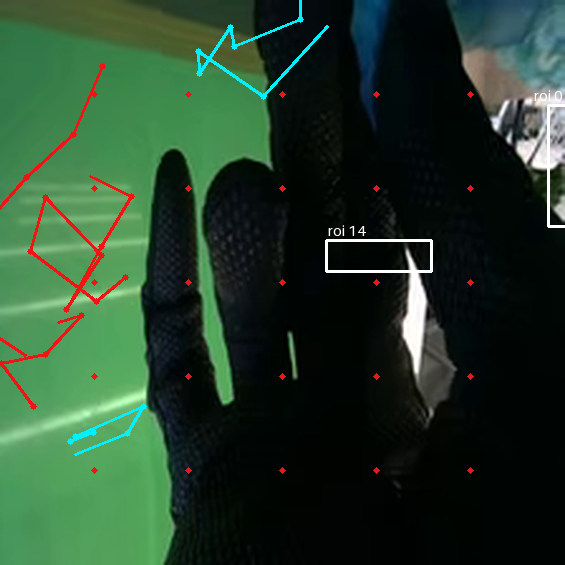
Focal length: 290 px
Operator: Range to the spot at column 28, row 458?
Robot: 65.2 cm
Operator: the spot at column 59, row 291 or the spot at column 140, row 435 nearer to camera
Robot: the spot at column 59, row 291
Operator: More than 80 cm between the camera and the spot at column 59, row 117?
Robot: no
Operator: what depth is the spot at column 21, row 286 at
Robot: 59.7 cm
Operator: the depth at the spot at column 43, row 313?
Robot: 62.2 cm
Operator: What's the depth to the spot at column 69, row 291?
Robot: 63.7 cm
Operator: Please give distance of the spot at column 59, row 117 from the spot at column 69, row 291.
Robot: 21.1 cm
